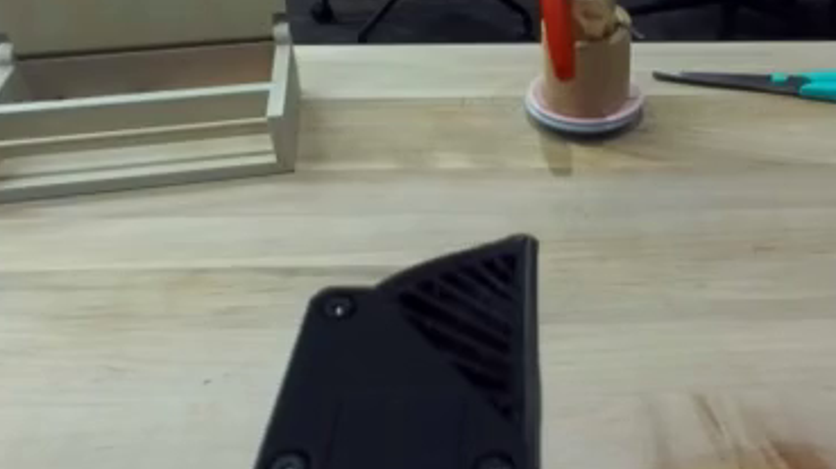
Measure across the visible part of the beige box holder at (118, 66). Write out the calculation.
Real size ≈ 17.9 cm
Opposite edges: (8, 40), (288, 30)
Size in pixels = √((288 − 8)² + (40 − 30)²) = 280 px
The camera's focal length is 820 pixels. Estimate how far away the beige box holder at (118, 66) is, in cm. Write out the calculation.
Depth = focal length × real size ÷ size in pixels = 820 × 17.9 ÷ 280 = 52.4 cm
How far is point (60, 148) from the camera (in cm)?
51.5
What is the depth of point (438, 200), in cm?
49.3
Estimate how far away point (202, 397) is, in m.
0.370
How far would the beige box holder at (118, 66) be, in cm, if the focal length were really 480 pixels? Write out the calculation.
Depth = focal length × real size ÷ size in pixels = 480 × 17.9 ÷ 280 = 30.7 cm
